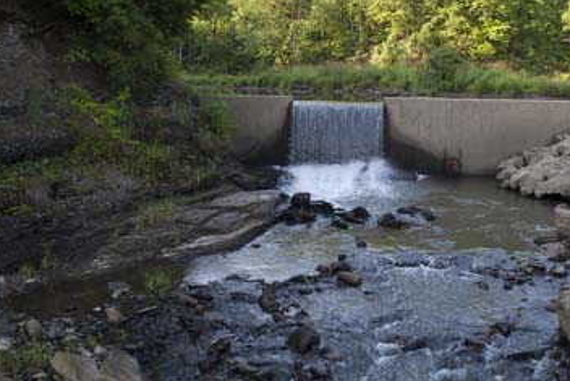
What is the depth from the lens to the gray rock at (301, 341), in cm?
599.2
